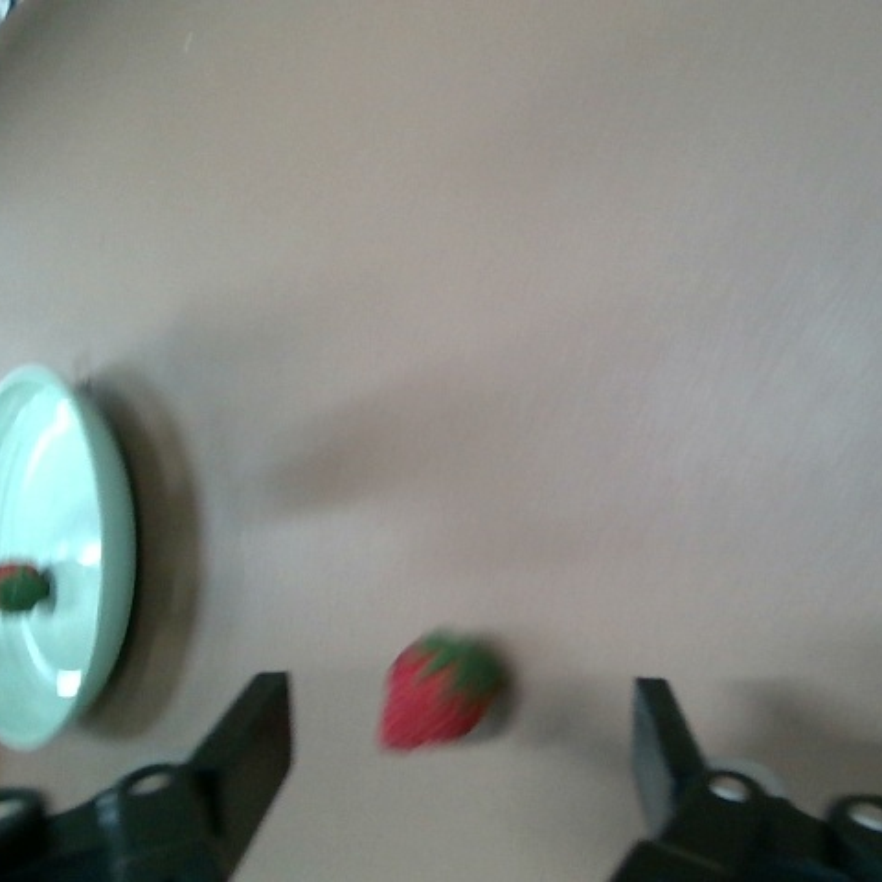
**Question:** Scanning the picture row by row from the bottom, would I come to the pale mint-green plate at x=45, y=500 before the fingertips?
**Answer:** No

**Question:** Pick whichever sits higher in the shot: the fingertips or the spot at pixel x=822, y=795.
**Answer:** The fingertips

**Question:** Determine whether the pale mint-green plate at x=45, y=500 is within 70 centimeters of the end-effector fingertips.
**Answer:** Yes

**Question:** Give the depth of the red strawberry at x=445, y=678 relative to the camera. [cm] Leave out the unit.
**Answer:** 21.4

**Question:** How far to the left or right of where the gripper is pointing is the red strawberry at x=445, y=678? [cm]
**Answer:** 0.9 to the left

